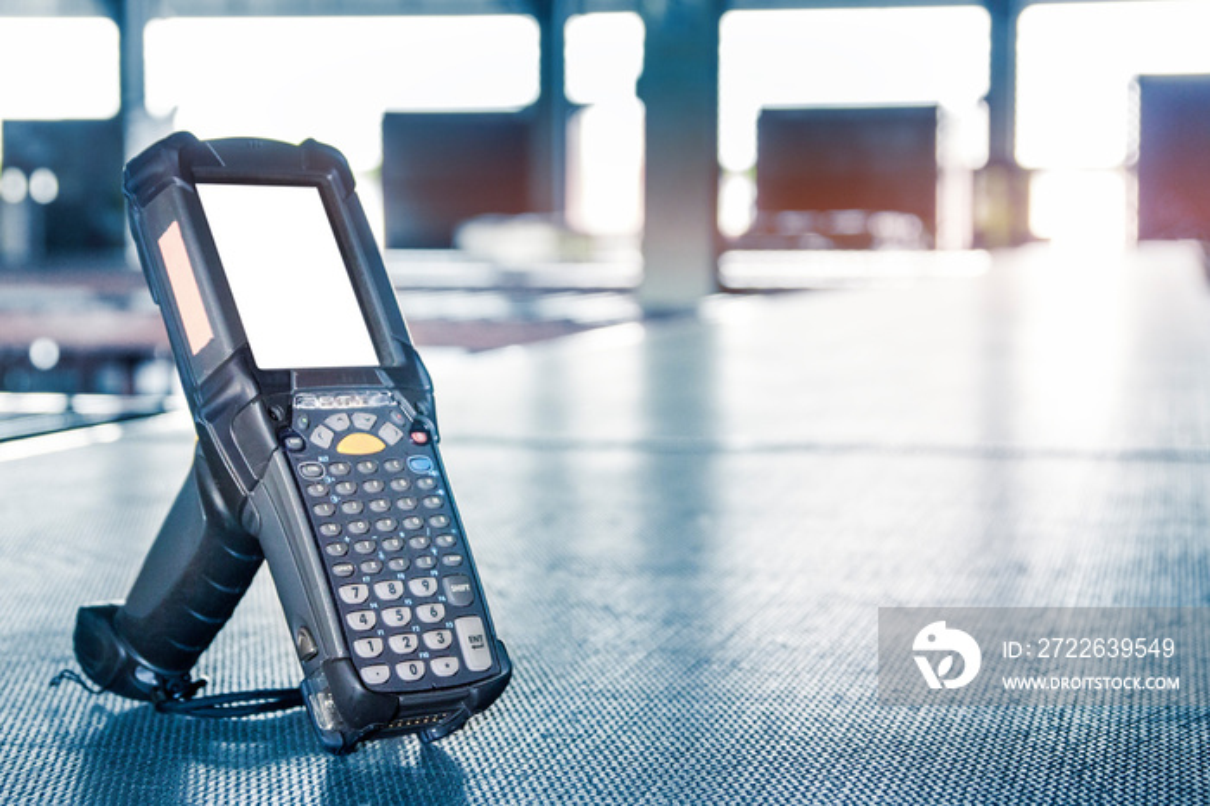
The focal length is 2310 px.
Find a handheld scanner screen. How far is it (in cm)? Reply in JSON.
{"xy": [287, 275], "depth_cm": 84.9}
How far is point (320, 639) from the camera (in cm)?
76.3
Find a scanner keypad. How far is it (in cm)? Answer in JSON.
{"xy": [389, 549], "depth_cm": 79.0}
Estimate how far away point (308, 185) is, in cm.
86.7
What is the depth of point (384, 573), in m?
0.783
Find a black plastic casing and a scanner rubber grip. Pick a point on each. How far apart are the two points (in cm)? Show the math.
Black plastic casing: at (256, 466), depth ~ 78.6 cm
Scanner rubber grip: at (171, 597), depth ~ 82.2 cm
Gap in the image plane ~ 5.9 cm
Depth gap = 82.2 - 78.6 = 3.6 cm
Straight-line distance = sqrt(gap in the image plane**2 + depth gap**2) = sqrt(5.9**2 + 3.6**2) = 6.9 cm
